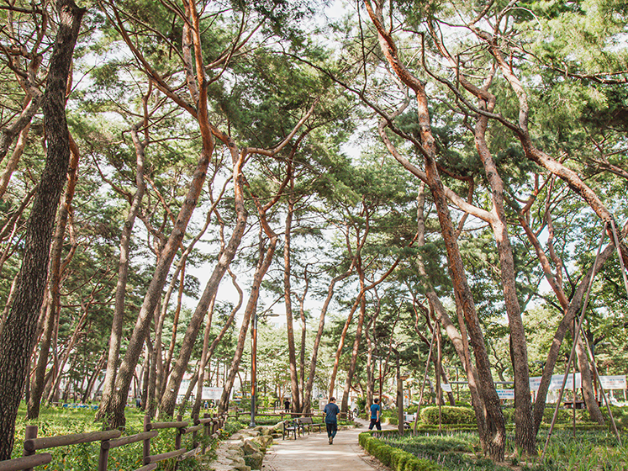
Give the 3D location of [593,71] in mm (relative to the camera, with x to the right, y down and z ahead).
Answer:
(5581, -3259, 9727)

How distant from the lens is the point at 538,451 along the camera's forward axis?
29.0ft

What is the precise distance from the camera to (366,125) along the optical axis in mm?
15761

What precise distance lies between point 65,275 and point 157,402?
6.16 metres

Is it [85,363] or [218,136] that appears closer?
[218,136]

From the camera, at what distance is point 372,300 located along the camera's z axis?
2660 cm

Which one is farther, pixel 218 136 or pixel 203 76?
pixel 218 136

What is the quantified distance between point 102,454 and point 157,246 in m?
13.4

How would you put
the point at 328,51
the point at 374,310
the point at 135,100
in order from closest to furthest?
the point at 328,51 < the point at 135,100 < the point at 374,310

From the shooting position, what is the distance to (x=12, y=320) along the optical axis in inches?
189

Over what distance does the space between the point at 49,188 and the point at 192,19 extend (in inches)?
217

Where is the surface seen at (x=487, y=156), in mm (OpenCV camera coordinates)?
(3517, -1613, 9969)

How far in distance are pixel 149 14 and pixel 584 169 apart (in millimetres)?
11295

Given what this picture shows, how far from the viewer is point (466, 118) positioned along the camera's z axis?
452 inches

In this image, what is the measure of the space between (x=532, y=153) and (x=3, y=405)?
8.93 m

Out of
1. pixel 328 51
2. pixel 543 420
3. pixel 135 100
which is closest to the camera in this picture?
pixel 328 51

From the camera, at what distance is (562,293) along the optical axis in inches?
485

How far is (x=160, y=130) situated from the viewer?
1543cm

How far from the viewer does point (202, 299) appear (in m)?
10.8

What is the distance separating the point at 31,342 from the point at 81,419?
10999 millimetres

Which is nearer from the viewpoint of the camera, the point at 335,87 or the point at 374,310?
the point at 335,87

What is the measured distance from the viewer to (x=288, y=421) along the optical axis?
54.9 ft

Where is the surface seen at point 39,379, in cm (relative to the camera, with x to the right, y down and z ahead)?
(-673, 354, 1241)
